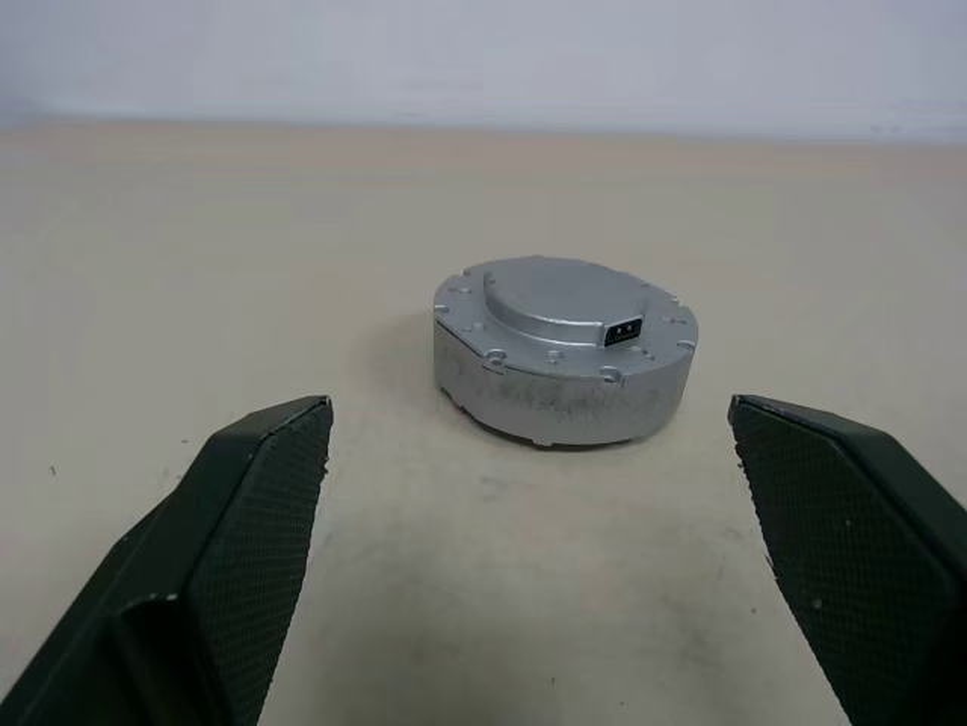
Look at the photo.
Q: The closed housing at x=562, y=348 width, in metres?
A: 0.081 metres
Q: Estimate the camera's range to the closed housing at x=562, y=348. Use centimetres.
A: 17.8 centimetres
